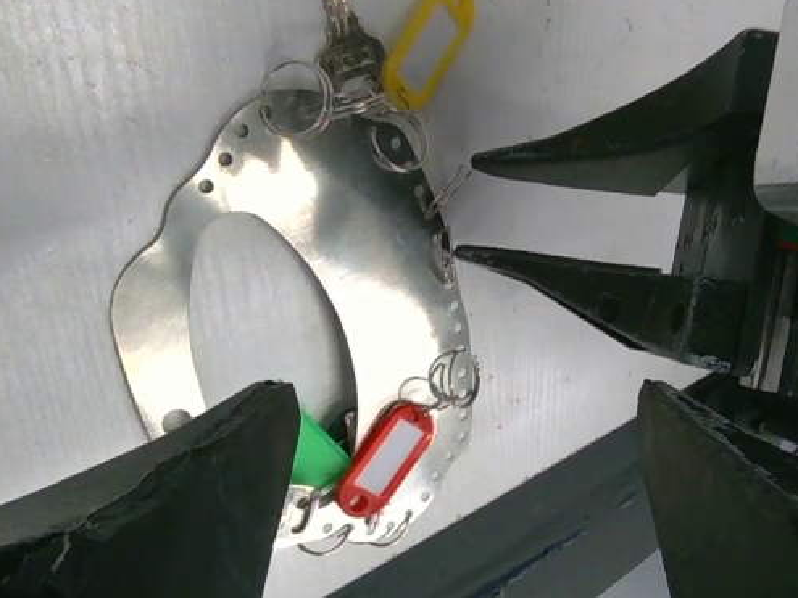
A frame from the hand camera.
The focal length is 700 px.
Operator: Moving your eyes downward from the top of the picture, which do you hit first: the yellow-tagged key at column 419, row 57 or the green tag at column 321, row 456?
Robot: the yellow-tagged key
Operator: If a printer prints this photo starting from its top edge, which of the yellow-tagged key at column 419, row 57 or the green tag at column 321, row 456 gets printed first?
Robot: the yellow-tagged key
